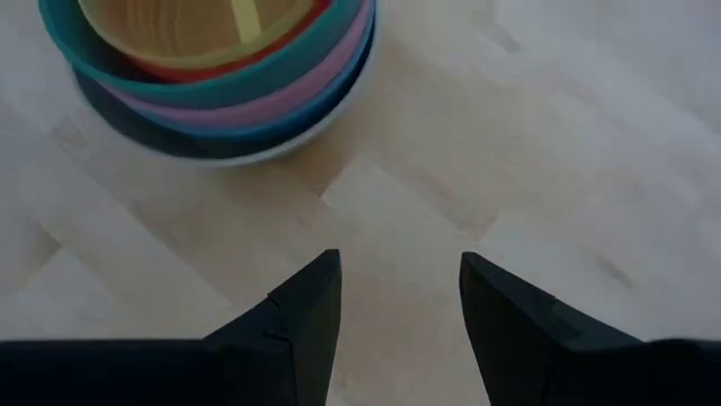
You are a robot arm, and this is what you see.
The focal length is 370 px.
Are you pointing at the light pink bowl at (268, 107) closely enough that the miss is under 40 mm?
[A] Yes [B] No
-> [B] No
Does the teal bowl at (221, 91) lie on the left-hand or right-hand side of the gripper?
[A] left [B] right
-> [A] left
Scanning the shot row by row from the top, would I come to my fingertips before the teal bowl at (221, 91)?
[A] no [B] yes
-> [A] no
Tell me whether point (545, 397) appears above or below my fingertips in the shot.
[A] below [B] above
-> [A] below
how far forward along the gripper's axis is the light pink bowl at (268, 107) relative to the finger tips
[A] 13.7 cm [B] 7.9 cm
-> [B] 7.9 cm
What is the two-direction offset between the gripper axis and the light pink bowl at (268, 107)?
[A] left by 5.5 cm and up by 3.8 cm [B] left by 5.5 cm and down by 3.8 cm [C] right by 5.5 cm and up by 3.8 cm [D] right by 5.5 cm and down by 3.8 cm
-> [A] left by 5.5 cm and up by 3.8 cm
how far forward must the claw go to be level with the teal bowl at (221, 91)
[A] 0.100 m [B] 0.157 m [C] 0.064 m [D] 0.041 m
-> [C] 0.064 m
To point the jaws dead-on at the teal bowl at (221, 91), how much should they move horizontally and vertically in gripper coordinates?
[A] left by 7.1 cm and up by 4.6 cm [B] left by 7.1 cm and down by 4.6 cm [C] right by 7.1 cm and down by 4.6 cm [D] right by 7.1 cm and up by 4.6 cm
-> [A] left by 7.1 cm and up by 4.6 cm
